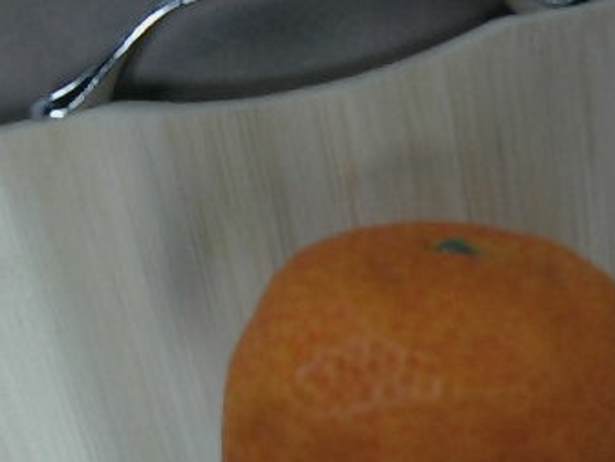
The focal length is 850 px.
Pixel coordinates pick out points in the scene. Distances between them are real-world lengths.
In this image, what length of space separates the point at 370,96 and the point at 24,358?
100 mm

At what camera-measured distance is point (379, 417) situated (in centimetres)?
12.7

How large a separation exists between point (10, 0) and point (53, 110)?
0.026 meters

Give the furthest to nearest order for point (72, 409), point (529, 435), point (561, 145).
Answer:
point (72, 409) > point (561, 145) > point (529, 435)

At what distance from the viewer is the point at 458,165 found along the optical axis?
0.173 meters

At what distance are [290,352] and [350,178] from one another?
0.169 feet

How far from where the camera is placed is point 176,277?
0.610 ft

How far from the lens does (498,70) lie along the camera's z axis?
0.168 metres

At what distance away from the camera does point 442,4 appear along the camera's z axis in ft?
0.569

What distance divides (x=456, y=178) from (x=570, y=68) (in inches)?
1.16

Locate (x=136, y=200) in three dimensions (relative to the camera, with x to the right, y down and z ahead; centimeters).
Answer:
(-3.7, -0.6, 18.3)

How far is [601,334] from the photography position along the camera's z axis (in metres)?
0.140

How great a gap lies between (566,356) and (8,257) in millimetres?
123

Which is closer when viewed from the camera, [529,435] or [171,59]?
[529,435]

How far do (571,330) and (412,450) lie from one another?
3.2 centimetres

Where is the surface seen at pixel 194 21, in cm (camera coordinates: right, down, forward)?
(-2.4, -4.4, 18.0)

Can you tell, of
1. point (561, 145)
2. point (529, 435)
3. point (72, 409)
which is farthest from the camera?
point (72, 409)

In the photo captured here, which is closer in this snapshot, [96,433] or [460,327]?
[460,327]

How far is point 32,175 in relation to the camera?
18.4cm

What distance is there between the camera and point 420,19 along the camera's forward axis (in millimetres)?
174

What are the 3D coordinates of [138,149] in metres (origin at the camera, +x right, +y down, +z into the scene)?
(-0.036, -0.017, 0.180)

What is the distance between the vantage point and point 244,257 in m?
0.183

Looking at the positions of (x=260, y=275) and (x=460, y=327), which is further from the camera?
(x=260, y=275)
